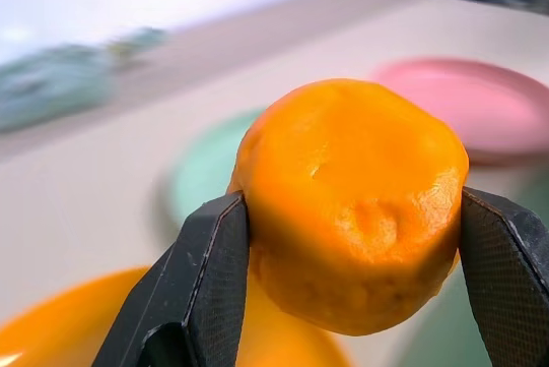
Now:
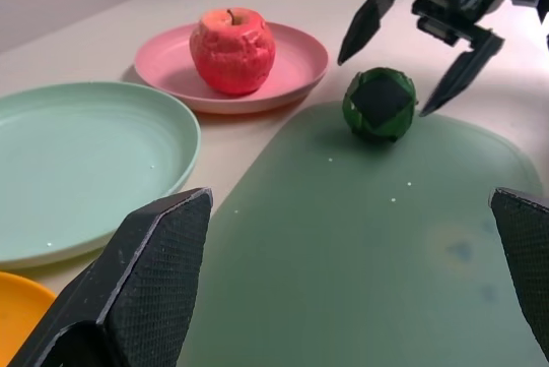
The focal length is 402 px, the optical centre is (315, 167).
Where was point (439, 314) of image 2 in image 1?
out of view
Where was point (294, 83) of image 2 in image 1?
[524, 134]
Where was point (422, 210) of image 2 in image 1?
out of view
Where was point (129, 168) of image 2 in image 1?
hidden
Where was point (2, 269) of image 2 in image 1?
hidden
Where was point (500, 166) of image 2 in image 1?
out of view
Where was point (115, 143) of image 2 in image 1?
hidden
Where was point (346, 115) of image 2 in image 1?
out of view
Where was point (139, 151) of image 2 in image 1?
hidden
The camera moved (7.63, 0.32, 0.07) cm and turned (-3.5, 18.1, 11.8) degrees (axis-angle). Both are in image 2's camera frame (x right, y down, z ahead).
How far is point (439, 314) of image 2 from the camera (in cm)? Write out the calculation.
Same point in image 1: out of view, so can't triangulate
Depth by eye ≈ 21.1 cm
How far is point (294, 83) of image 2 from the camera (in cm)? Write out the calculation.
Same point in image 1: (524, 134)
Lens distortion: small
Corrected for the turn = (524, 134) rotated by (3.5, -18.1, -11.8) degrees = (371, 88)
Disparity in x = 371 - 294 = 77 px
Pixels from centre = 371 - 315 = 56 px
Depth = (focal length × move right - pixels from centre × move ahead) / disparity = (402 × 7.63 - 56 × 0.07) / 77 = (3067.26 - 3.92) / 77 = 3063.34 / 77 = 39.8 cm
